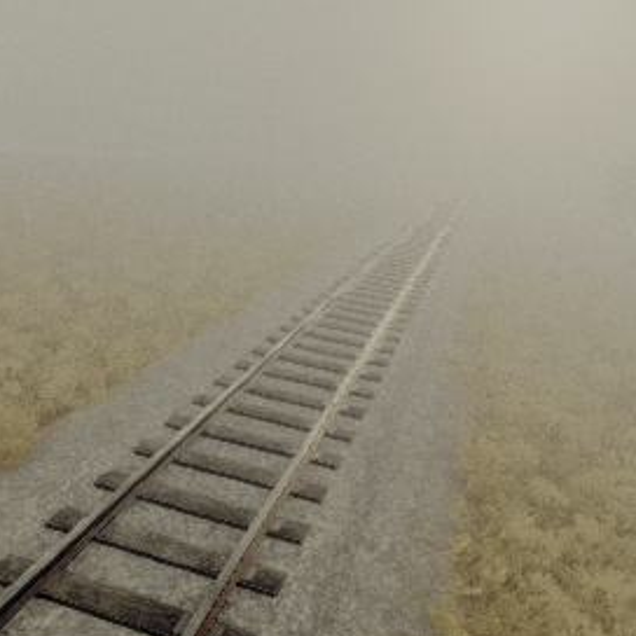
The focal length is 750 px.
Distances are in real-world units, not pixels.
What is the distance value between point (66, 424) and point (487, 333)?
43.0 ft

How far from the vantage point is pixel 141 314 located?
53.4 ft

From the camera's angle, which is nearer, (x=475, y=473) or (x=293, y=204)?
(x=475, y=473)

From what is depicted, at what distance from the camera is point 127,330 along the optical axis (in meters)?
14.8

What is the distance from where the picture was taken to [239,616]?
252 inches

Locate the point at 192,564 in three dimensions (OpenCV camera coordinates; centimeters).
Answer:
(-122, 241, 696)

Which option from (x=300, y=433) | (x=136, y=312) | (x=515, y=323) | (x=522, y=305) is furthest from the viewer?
(x=522, y=305)

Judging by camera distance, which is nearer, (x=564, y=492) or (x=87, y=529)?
(x=87, y=529)

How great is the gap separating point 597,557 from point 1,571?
24.0 ft

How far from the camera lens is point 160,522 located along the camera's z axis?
7.72m

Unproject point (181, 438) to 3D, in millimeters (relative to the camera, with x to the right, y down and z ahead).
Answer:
(-1783, 1561, 9431)

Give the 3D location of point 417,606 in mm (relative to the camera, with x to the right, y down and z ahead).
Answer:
(998, 2935, 7448)

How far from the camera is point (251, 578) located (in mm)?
6920

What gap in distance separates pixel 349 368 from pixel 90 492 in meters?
7.15

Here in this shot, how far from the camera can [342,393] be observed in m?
12.4

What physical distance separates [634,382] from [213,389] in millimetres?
11643

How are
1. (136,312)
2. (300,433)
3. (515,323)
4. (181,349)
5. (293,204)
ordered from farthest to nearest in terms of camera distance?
(293,204) → (515,323) → (136,312) → (181,349) → (300,433)

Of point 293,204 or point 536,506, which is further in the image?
point 293,204

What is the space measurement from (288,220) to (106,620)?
32.5m

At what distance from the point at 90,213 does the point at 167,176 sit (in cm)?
2203

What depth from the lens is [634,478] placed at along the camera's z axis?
1267 cm
